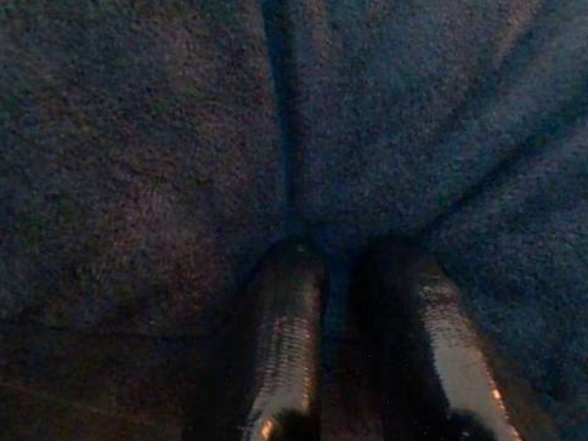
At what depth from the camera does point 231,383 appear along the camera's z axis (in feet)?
0.199

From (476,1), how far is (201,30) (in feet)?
0.168

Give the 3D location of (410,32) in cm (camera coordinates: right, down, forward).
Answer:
(2.1, -3.4, 8.7)

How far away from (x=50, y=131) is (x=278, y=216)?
41 mm

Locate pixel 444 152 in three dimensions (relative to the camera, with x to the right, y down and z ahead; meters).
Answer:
(0.029, -0.013, 0.094)

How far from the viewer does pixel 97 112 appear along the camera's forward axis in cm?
7.5

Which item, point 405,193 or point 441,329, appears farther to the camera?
point 405,193

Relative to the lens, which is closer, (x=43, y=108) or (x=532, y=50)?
(x=43, y=108)

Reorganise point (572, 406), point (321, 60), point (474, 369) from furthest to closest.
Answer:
1. point (572, 406)
2. point (321, 60)
3. point (474, 369)

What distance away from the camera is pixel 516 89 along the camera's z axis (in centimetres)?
9.3

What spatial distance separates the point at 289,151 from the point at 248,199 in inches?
0.46

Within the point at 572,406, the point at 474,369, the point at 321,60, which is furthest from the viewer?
the point at 572,406

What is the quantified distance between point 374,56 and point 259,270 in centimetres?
4.4

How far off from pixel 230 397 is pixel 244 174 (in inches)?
1.67

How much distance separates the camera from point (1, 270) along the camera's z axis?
7.8 cm

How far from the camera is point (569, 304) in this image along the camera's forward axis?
0.096 metres

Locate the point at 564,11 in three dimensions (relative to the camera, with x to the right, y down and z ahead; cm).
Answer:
(5.3, -4.1, 9.4)

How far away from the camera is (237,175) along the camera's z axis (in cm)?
8.8

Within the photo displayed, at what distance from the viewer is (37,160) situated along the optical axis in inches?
2.90

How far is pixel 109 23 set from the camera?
0.071 meters

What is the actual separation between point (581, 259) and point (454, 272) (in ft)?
0.080

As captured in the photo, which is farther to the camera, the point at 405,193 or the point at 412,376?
the point at 405,193

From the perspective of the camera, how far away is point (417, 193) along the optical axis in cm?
9.6
